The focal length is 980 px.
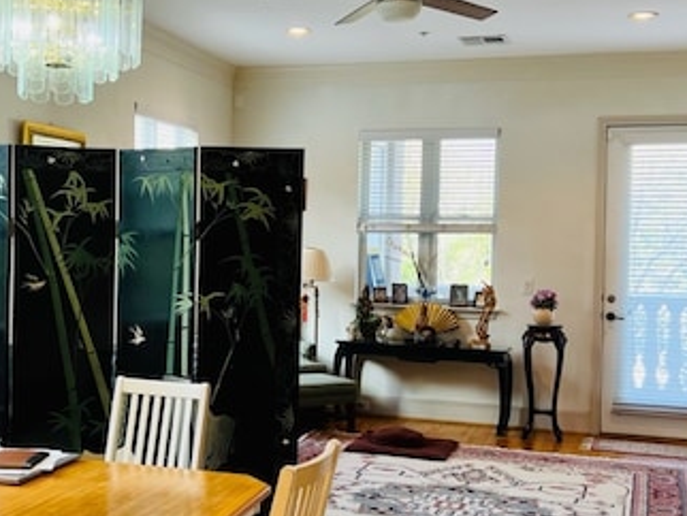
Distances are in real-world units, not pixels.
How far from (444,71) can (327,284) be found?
6.44ft

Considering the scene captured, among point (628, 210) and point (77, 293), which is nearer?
point (77, 293)

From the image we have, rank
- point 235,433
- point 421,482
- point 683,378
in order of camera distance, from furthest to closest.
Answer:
point 683,378, point 421,482, point 235,433

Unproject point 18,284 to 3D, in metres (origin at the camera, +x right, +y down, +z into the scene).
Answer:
(-1.30, 0.11, 3.82)

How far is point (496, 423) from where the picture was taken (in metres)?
7.70

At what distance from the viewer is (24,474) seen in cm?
270

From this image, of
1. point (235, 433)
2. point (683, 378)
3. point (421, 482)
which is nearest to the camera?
point (235, 433)

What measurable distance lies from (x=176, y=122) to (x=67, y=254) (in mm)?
3428

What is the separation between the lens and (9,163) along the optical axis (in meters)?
3.79

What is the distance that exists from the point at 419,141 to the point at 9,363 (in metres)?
4.73

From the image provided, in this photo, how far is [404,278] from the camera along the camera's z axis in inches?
314

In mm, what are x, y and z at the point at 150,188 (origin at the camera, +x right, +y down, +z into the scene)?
(-781, -280, 3897)

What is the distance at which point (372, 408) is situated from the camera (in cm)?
791

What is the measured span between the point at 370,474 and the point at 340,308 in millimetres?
2385

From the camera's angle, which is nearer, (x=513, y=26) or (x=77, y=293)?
(x=77, y=293)

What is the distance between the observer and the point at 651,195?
24.5 ft

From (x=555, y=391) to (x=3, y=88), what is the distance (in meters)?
4.61

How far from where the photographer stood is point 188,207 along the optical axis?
3807 millimetres

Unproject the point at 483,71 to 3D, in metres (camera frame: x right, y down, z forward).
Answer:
(1.09, -1.46, 7.74)

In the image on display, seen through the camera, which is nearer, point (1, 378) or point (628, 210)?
point (1, 378)

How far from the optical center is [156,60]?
22.3ft

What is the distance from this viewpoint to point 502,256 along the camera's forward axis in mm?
7727

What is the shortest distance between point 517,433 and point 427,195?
1.98 meters
